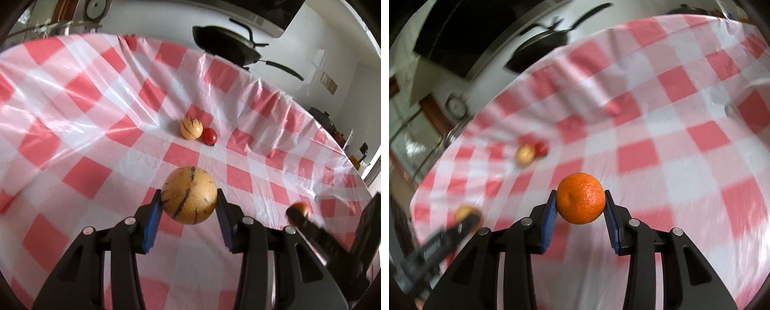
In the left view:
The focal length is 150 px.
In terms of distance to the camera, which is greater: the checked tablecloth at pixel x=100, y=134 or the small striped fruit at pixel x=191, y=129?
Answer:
The small striped fruit.
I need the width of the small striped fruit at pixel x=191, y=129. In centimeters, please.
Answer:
Approx. 4.6 centimetres.
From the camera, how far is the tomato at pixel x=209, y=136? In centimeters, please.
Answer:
Approx. 30.1 centimetres.
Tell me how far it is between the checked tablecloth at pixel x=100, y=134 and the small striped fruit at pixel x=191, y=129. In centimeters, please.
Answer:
Approx. 16.6 centimetres.
